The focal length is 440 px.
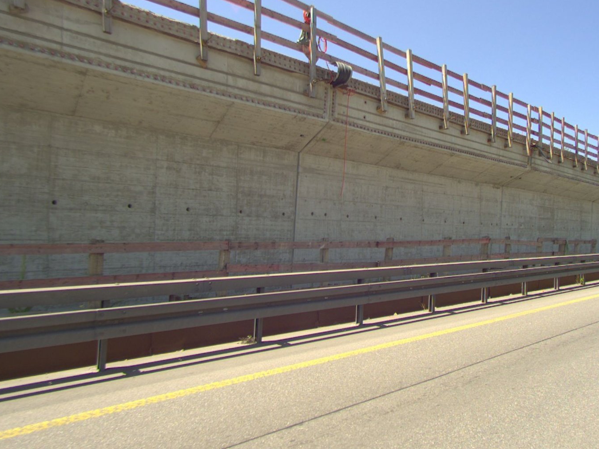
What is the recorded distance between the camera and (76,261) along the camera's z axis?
7827 millimetres

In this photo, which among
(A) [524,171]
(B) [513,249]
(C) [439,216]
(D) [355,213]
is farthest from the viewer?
(B) [513,249]

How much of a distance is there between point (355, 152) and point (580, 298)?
6.37 metres

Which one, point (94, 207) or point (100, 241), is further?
point (94, 207)

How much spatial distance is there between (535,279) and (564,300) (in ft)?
10.1

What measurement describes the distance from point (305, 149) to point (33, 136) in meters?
5.59

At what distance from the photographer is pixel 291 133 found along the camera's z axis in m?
9.97

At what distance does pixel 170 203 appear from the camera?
8.83 metres

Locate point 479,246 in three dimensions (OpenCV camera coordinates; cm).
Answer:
(654, 75, 1566)

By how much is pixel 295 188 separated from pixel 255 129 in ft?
5.82

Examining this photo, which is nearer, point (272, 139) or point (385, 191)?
point (272, 139)

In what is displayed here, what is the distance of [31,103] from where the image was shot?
7.35 meters

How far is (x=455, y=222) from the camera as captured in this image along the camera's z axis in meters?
14.8

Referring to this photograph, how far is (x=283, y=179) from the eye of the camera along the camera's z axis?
10.4 m

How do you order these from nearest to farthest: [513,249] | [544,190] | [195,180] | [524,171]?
[195,180]
[524,171]
[513,249]
[544,190]

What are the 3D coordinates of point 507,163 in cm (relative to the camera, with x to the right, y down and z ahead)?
(728, -204, 1505)

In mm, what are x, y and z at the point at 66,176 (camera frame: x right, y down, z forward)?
(-3955, -790, 7762)

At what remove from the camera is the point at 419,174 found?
1359 centimetres

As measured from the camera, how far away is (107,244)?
6.73 m

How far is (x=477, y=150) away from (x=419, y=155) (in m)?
2.50

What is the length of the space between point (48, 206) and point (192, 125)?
2901mm

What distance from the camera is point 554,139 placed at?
16.8 m

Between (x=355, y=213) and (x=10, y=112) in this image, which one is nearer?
(x=10, y=112)
